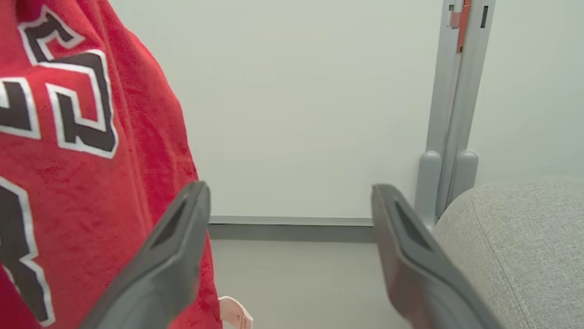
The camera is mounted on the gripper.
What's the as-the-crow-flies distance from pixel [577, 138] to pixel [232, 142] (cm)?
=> 64.6
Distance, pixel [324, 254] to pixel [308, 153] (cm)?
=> 22.8
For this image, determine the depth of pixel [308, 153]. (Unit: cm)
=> 80.9
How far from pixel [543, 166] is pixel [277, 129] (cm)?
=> 51.0
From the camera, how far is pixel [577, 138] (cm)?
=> 75.3
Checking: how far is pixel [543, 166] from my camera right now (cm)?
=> 78.1
